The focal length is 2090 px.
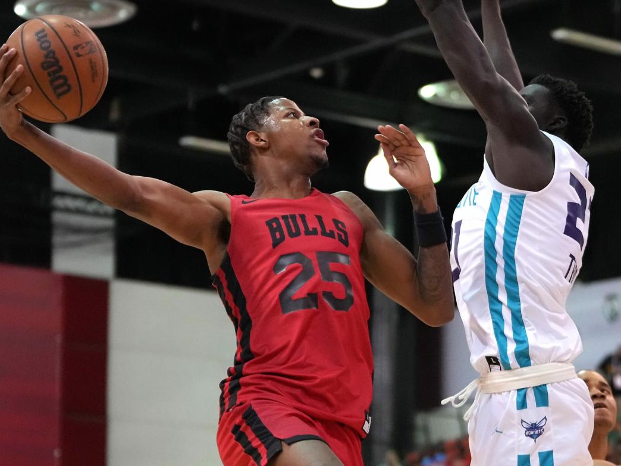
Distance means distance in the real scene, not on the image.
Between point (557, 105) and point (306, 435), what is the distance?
1663 millimetres

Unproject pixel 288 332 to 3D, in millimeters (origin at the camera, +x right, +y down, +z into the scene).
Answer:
(-77, 343, 7187)

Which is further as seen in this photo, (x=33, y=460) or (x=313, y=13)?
(x=33, y=460)

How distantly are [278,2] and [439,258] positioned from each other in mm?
9752

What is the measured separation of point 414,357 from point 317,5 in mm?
9497

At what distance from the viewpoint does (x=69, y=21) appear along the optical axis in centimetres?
754

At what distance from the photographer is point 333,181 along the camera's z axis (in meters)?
25.2

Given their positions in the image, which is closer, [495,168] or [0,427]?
[495,168]

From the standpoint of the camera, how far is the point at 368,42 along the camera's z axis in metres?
18.3

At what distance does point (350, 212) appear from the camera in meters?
7.86

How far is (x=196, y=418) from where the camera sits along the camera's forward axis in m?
24.1

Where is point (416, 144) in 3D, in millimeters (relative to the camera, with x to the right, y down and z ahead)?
(378, -313, 7439)

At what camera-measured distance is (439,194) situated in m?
25.7

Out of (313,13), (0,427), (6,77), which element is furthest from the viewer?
(0,427)

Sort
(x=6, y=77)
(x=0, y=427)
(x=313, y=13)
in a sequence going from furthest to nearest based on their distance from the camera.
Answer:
1. (x=0, y=427)
2. (x=313, y=13)
3. (x=6, y=77)

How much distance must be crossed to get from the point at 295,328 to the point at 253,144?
1.12 meters

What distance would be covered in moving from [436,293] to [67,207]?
15028mm

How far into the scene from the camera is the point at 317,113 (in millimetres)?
21475

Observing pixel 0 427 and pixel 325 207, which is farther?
pixel 0 427

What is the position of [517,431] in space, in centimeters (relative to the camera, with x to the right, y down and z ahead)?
(68, 65, 688)

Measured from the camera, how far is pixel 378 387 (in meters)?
24.5

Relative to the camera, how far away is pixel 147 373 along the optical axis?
2366cm

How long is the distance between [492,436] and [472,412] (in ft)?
1.26
